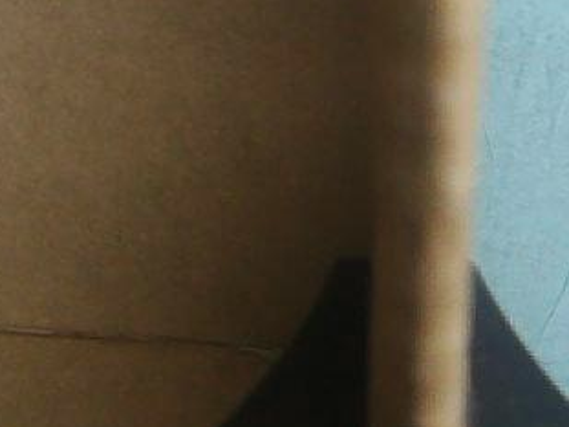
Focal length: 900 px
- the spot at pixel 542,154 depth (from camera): 12.3 inches
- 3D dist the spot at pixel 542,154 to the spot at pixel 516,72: 1.2 inches
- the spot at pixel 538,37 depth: 12.3 inches
